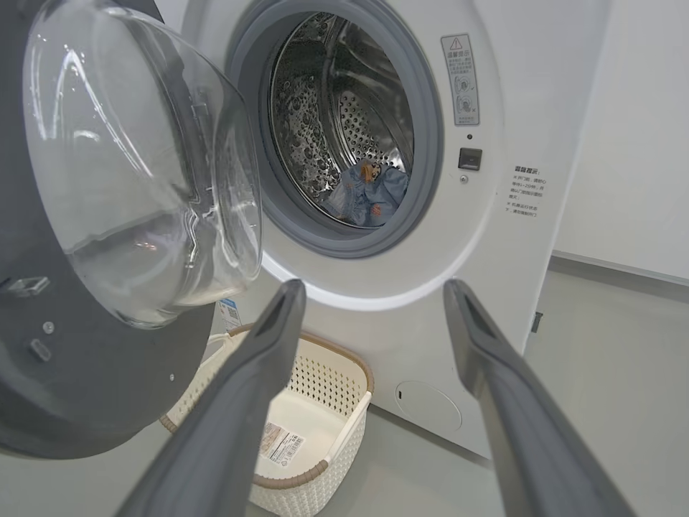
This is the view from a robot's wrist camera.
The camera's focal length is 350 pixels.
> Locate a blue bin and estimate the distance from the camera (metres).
Not visible.
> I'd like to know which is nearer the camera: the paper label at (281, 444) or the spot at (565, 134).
spot at (565, 134)
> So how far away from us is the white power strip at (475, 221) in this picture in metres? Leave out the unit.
Not found.
